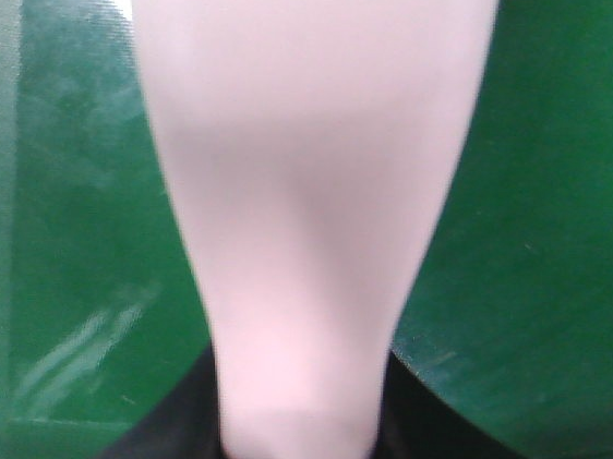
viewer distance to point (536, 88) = 18 centimeters.
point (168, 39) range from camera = 9 centimeters.
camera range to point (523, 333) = 21 centimeters.
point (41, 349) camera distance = 22 centimeters.
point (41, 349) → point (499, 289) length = 18 centimeters.
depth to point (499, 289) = 20 centimeters.
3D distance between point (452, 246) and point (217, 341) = 13 centimeters.
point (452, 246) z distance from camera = 20 centimeters.
